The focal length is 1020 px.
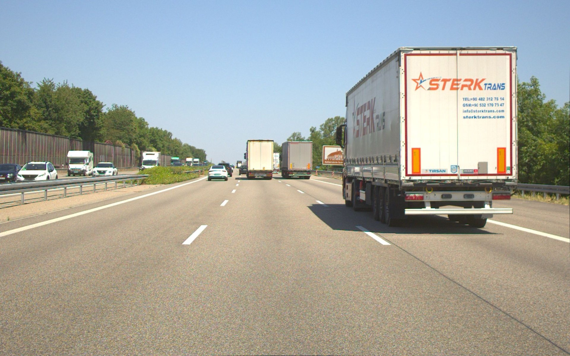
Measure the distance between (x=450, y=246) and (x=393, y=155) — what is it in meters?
6.29

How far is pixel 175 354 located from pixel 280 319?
207 centimetres

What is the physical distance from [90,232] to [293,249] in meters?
5.96

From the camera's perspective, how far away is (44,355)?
7.99 meters

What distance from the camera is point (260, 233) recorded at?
22.1 metres

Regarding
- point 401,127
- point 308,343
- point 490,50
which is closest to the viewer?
point 308,343

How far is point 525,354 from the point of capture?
8.25 m

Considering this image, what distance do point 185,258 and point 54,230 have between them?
23.4 feet

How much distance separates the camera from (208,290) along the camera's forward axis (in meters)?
12.1

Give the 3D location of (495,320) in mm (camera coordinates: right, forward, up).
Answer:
(2075, 9958, -1422)

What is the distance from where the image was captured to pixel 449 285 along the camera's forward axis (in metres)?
12.8

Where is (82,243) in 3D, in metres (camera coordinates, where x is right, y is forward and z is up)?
(-3.73, 18.95, -1.28)

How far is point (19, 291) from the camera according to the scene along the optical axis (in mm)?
11848

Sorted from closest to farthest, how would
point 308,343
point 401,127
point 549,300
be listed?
1. point 308,343
2. point 549,300
3. point 401,127

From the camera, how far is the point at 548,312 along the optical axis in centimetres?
1046

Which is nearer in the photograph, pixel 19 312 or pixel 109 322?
pixel 109 322

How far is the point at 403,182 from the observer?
2350 cm

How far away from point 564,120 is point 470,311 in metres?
50.9

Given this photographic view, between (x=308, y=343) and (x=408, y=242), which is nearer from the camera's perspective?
(x=308, y=343)

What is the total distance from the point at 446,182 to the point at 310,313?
11062 millimetres

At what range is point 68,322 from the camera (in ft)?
32.1

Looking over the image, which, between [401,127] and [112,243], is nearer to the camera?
[112,243]

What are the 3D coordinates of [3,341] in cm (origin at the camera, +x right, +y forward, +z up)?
(-235, 853, -140)
